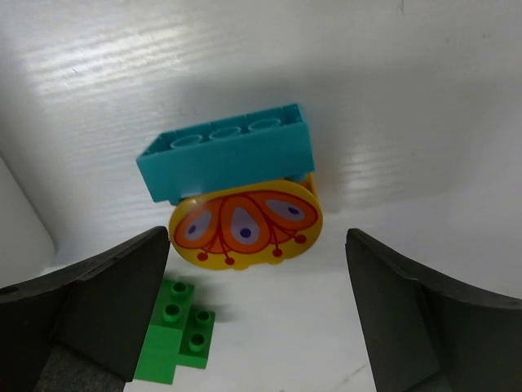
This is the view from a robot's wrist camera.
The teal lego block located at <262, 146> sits 11.3 centimeters from the camera.
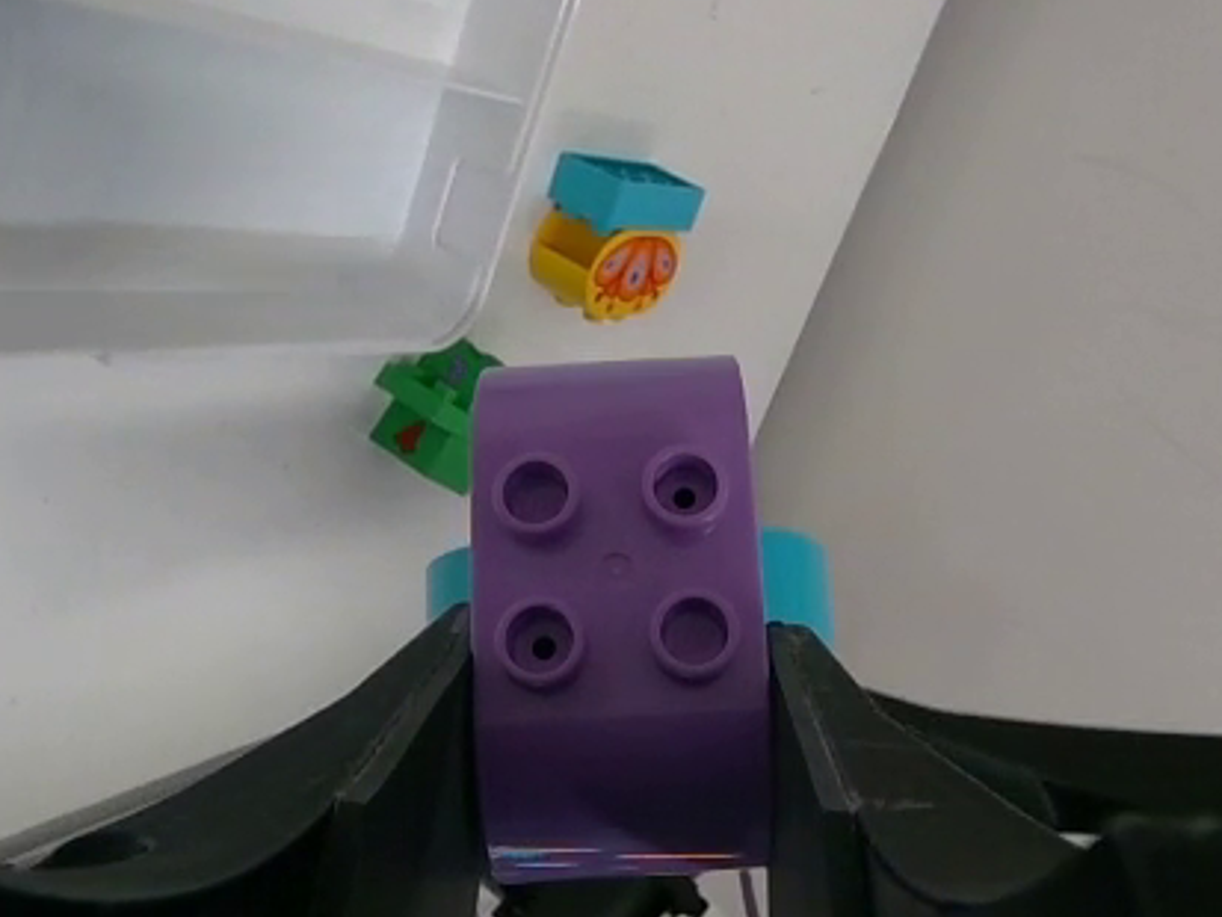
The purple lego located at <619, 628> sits 12.7 centimeters from the camera.
